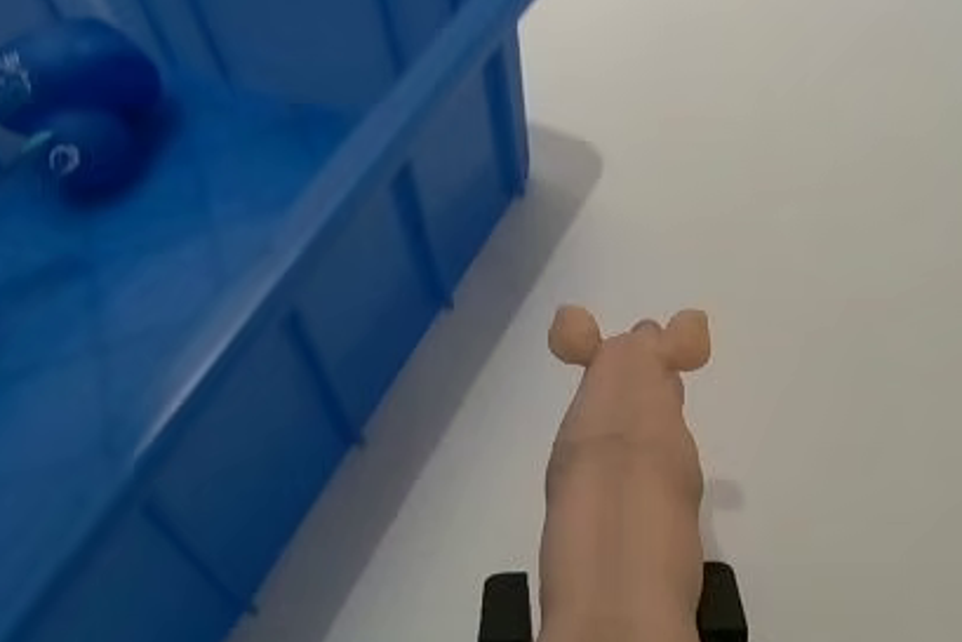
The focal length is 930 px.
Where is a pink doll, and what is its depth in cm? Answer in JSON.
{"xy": [619, 485], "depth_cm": 16.1}
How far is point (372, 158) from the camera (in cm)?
18.9
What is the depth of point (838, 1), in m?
0.34
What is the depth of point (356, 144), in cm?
19.2
